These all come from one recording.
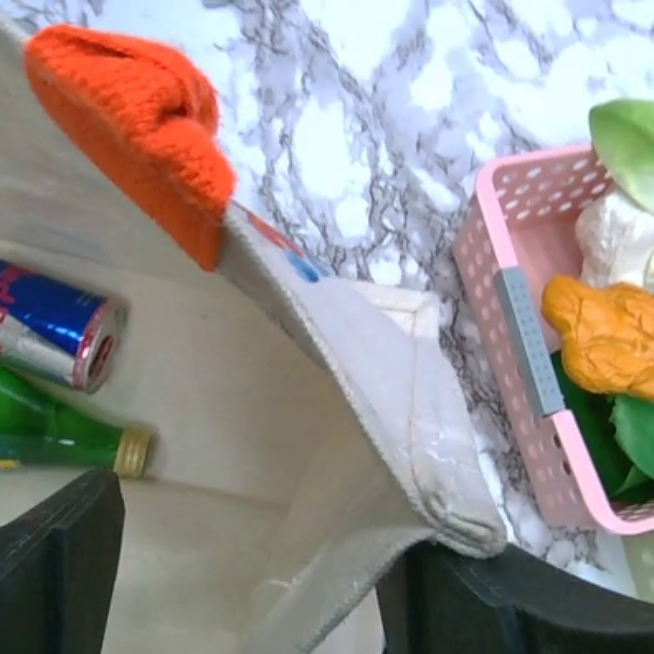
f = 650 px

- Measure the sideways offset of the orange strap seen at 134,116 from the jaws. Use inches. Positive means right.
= -0.5
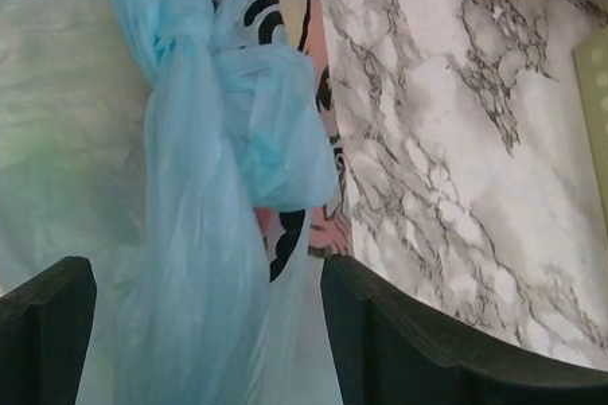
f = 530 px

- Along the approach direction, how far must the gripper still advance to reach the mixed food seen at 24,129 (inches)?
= 3.6
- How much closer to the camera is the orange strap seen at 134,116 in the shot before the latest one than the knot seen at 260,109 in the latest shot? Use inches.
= 2.4
